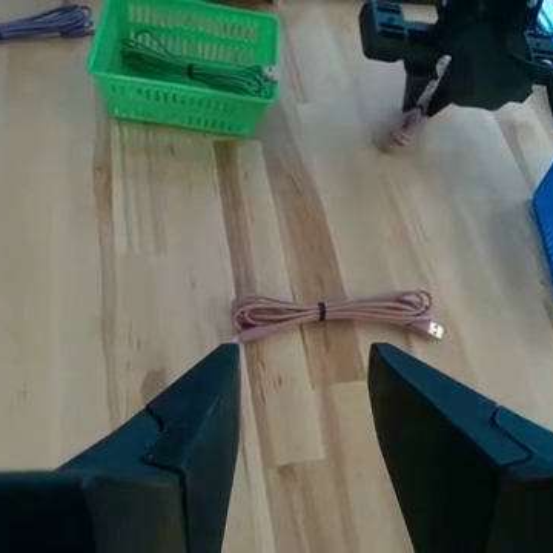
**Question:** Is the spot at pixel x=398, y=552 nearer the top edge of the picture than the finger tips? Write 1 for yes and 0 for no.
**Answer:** 0.

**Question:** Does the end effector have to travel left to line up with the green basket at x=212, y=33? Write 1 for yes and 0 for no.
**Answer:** 1

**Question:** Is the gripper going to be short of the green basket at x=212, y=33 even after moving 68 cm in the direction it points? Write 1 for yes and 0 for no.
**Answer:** 0

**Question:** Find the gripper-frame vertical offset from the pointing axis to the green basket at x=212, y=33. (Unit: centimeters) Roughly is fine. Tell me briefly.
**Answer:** Should be 11 cm up.

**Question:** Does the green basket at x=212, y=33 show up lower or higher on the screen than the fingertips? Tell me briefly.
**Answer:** The green basket at x=212, y=33 is higher in the image.

